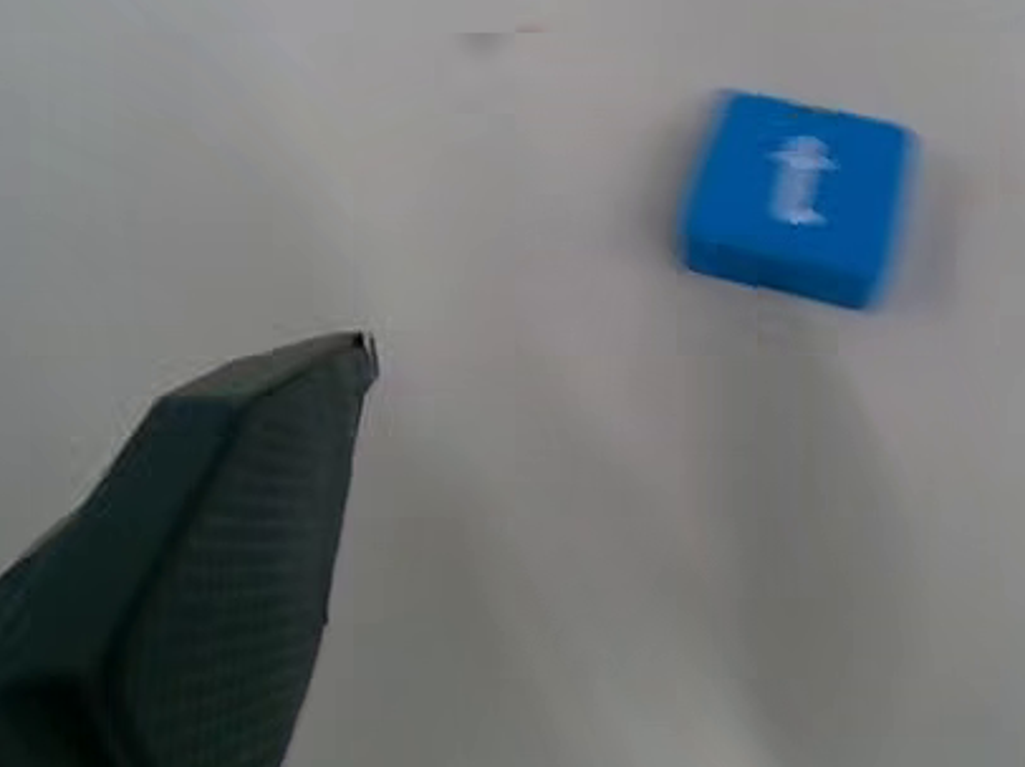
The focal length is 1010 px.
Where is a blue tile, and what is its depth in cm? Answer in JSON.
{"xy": [796, 195], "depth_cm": 15.0}
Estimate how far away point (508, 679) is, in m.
0.116
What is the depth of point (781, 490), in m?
0.133
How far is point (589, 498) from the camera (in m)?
0.131
